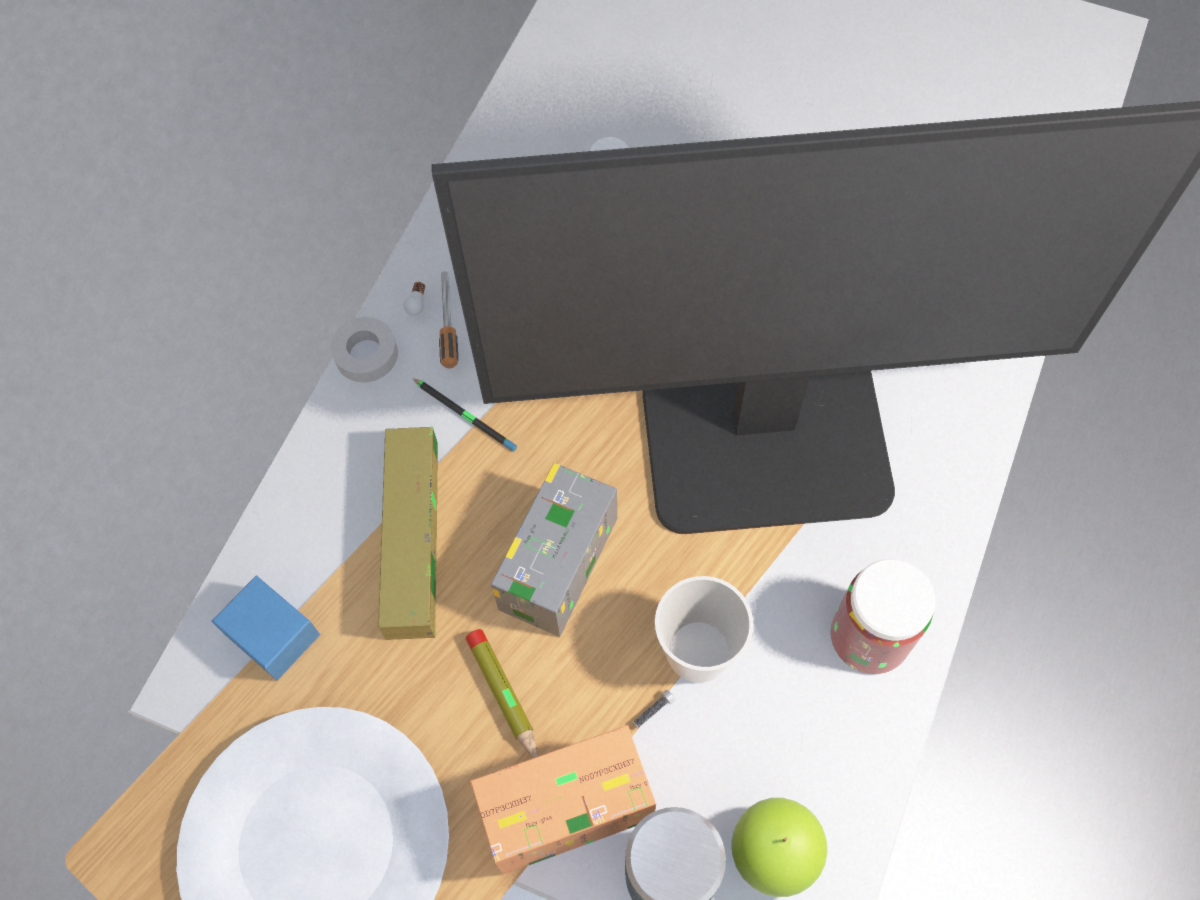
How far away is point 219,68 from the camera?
2258mm

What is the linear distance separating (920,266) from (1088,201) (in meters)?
0.12

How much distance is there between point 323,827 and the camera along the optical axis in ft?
3.41

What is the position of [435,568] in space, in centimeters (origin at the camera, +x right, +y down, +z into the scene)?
(-14.8, 10.6, 113.1)

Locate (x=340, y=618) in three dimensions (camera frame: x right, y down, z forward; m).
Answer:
(-0.230, 0.150, 1.120)

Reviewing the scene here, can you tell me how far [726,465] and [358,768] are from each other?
0.42 meters

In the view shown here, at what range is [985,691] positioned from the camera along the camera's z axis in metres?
1.76

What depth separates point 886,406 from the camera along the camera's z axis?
1.20 m

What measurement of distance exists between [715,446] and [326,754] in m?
0.44

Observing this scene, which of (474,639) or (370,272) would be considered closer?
(474,639)

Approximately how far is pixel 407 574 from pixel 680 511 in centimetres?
25.1

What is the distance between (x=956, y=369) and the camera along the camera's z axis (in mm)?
1215

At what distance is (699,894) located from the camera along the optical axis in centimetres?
91.3

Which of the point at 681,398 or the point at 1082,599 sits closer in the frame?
the point at 681,398

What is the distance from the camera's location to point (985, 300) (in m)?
0.97

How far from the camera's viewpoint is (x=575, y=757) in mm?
987

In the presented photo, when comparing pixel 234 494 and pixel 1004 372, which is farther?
pixel 234 494
